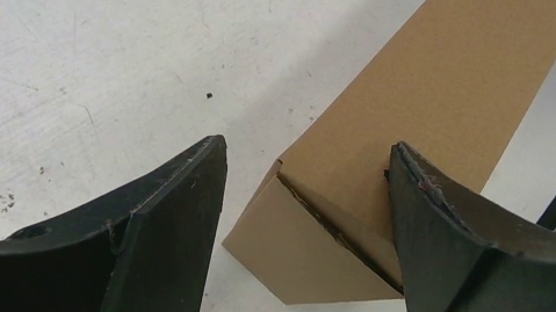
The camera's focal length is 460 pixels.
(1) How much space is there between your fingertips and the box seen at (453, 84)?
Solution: 0.066 metres
